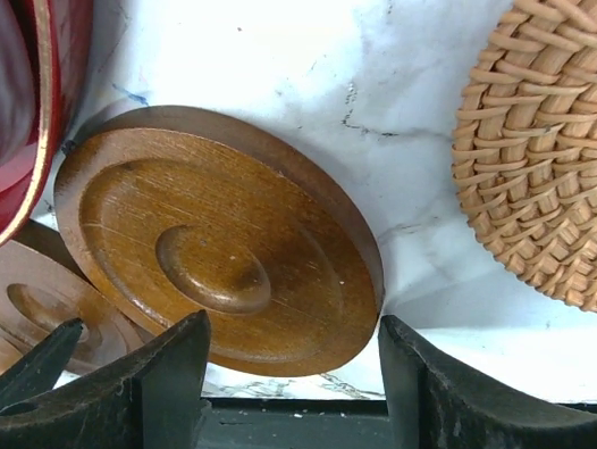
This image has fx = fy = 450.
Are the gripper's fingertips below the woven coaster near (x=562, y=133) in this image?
Yes.

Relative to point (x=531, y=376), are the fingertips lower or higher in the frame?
In the frame, the fingertips appear higher than point (x=531, y=376).

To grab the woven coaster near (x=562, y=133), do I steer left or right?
Confirmed: right.

